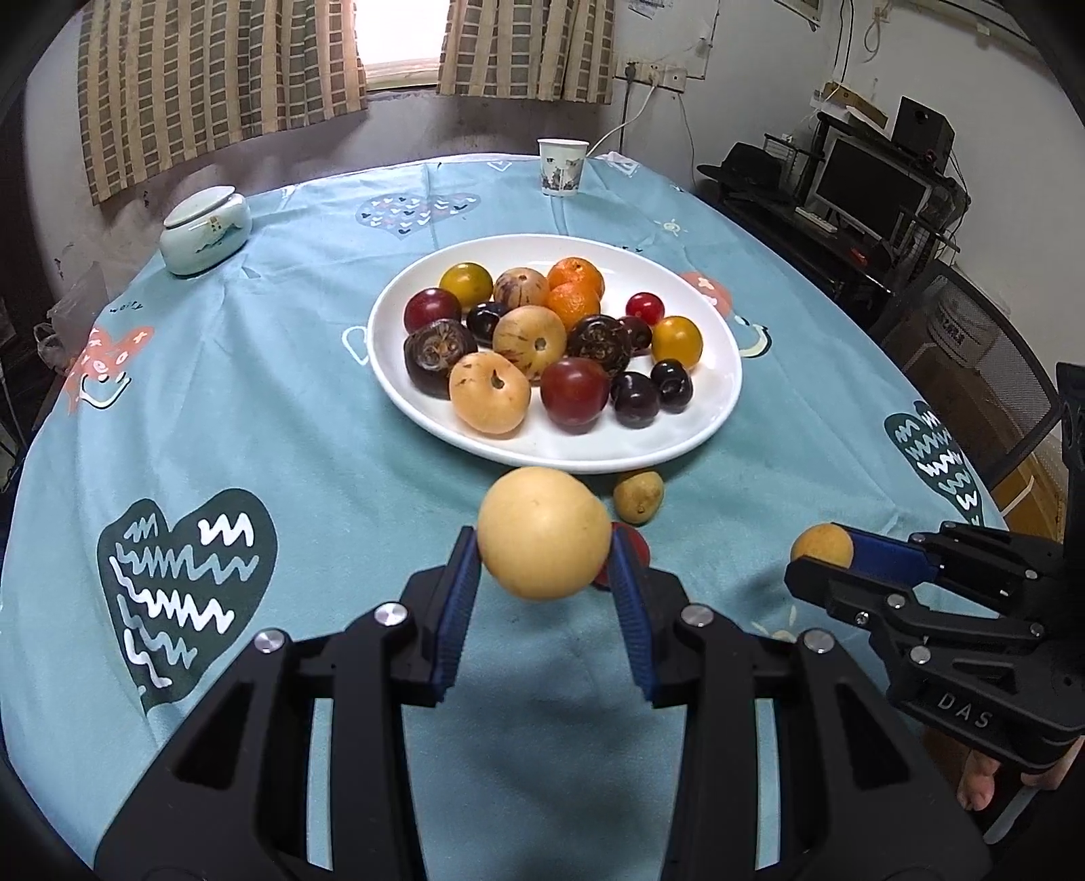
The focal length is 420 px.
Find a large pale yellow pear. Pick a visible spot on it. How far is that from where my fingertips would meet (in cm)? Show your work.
Where the fingertips would meet: at (541, 539), depth ≈ 13.1 cm
Large pale yellow pear: at (544, 533), depth ≈ 10.2 cm
Forward = object depth - fingertip depth = 10.2 - 13.1 = -2.9 cm
Right of the fingertips ≈ 0.1 cm
Down from the fingertips ≈ -0.9 cm
Straight-line distance = sqrt(forward^2 + right^2 + down^2) = sqrt((-2.9)^2 + 0.1^2 + (-0.9)^2) = 3.0 cm
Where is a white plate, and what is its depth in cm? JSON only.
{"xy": [719, 414], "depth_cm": 22.5}
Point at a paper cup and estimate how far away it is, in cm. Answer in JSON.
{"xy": [561, 167], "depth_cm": 49.6}
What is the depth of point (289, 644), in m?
0.066
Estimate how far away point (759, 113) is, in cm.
100.8
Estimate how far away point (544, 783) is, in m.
0.124
